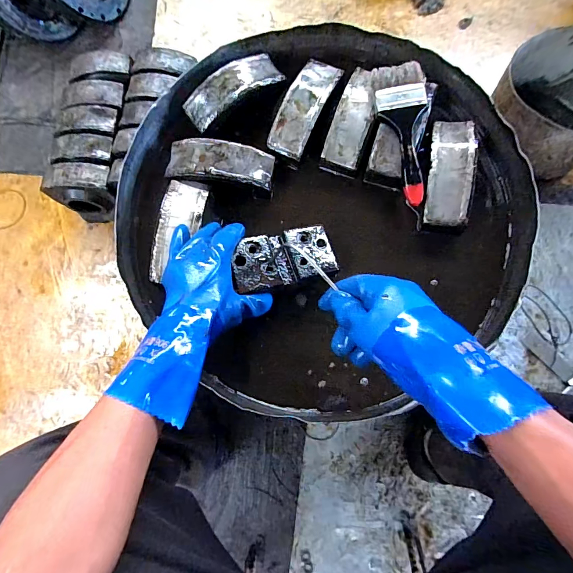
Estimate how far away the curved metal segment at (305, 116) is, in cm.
54.1
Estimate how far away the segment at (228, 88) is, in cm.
53.0
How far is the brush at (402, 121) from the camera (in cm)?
47.8
